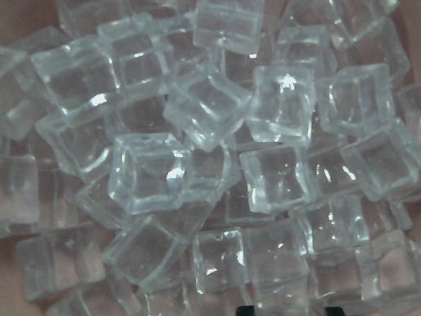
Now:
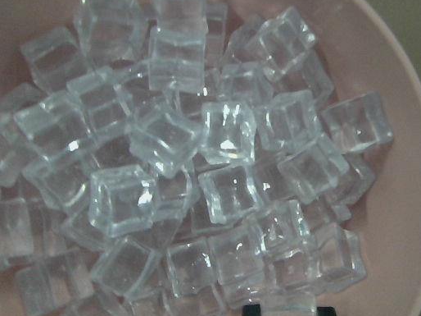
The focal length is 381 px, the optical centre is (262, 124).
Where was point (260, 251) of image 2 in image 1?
[306, 252]
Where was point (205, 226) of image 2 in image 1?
[241, 214]
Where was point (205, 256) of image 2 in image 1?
[237, 250]
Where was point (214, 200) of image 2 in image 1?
[256, 185]
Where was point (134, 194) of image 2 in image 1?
[163, 169]
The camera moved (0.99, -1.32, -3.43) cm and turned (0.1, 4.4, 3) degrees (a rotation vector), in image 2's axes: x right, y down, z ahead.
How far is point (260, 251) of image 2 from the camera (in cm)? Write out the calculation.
Match in image 1: (306, 252)
Lens distortion: small
Corrected for the turn = (306, 252) rotated by (-0.1, -4.4, -3) degrees = (283, 250)
Disparity in x = 283 - 260 = 23 px
Pixels from centre = 283 - 262 = 21 px
Depth = (focal length · move right - pixels from centre · move ahead) / disparity = (381 · 0.99 - 21 · (-3.43)) / 23 = (377.19 - (-72.03)) / 23 = 449.22 / 23 = 19.5 cm
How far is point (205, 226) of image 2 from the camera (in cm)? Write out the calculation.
Match in image 1: (241, 214)
Lens distortion: small
Corrected for the turn = (241, 214) rotated by (-0.1, -4.4, -3) degrees = (216, 217)
Disparity in x = 216 - 205 = 11 px
Pixels from centre = 216 - 262 = -46 px
Depth = (focal length · move right - pixels from centre · move ahead) / disparity = (381 · 0.99 - (-46) · (-3.43)) / 11 = (377.19 - 157.78) / 11 = 219.41 / 11 = 19.9 cm
